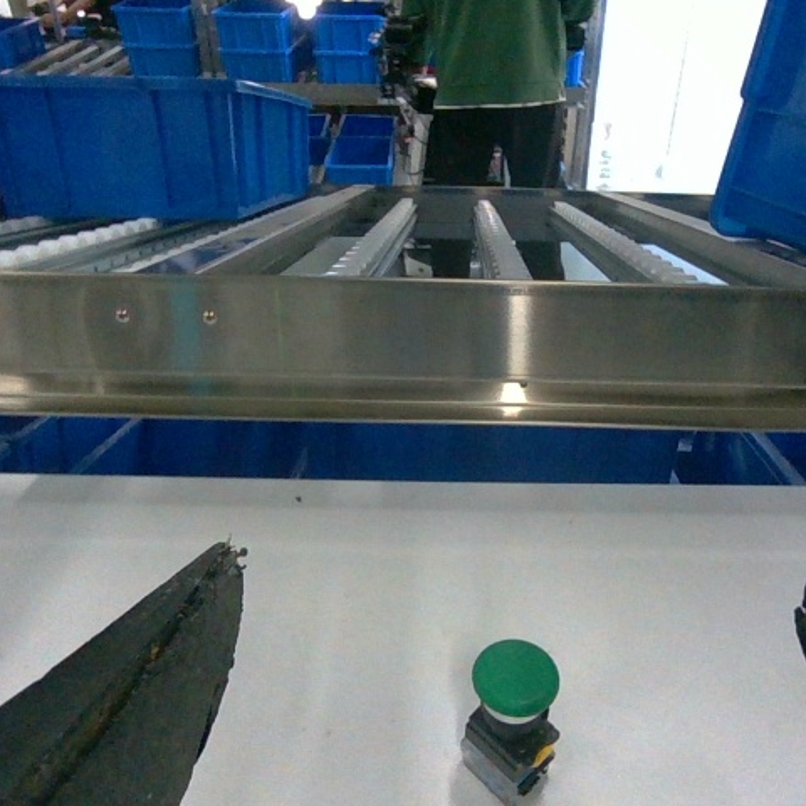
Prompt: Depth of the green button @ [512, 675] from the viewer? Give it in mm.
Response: 296

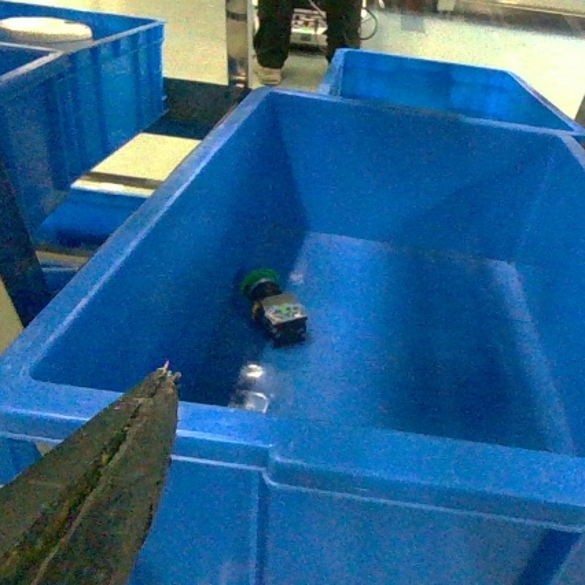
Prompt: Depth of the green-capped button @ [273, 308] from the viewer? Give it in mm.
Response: 498

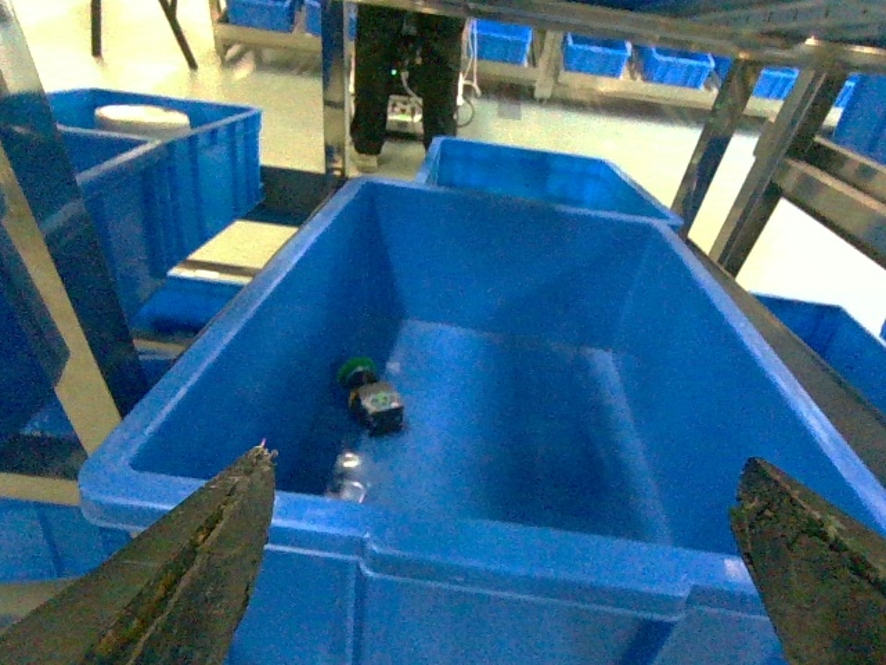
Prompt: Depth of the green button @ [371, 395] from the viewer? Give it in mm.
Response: 503

